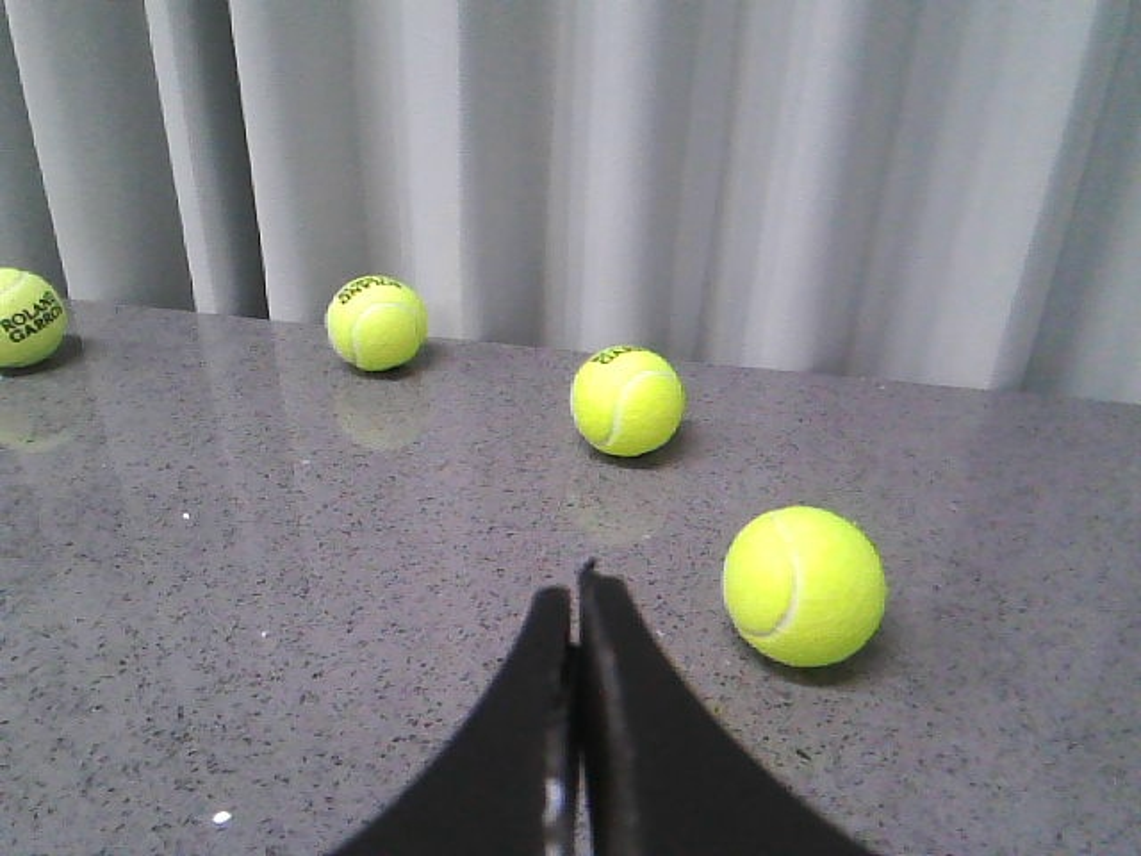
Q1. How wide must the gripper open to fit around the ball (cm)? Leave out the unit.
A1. 6.6

